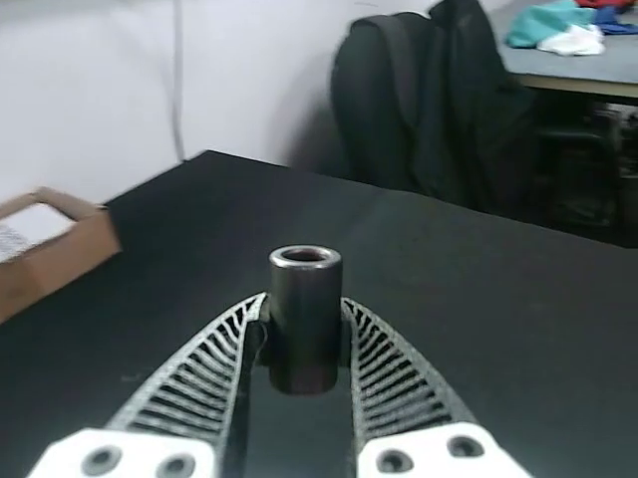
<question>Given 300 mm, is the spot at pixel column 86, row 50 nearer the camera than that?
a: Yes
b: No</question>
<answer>b: No</answer>
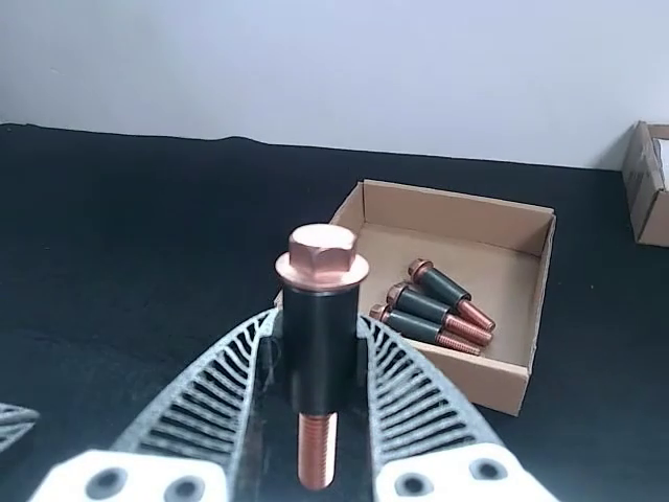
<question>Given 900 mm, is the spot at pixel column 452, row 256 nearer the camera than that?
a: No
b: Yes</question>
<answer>b: Yes</answer>
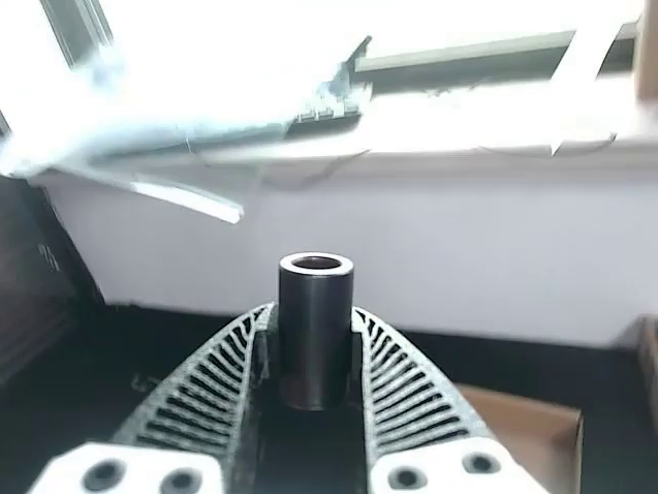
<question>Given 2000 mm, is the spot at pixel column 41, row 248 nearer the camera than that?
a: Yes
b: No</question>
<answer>a: Yes</answer>
